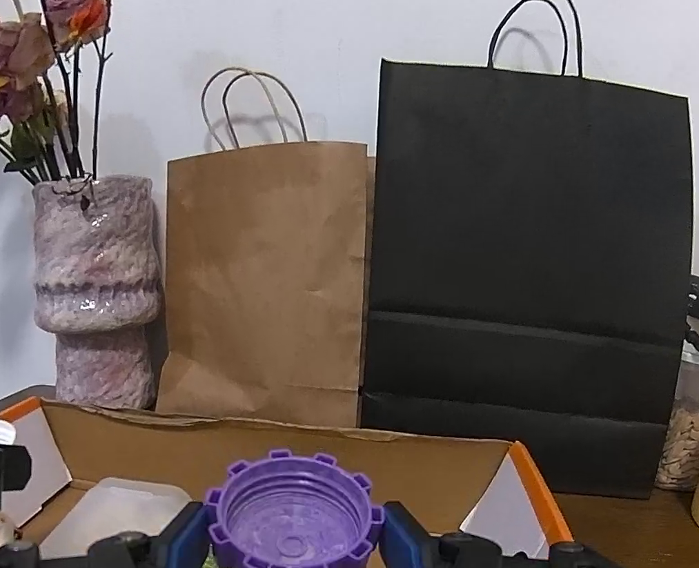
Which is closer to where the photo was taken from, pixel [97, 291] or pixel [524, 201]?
Pixel [524, 201]
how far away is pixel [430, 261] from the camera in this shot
Approximately 38.3 centimetres
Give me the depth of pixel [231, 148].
Approximately 52.1 centimetres
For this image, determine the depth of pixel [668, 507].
Approximately 33.4 centimetres
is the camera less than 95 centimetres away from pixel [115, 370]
Yes
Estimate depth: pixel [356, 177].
Approximately 44.8 centimetres
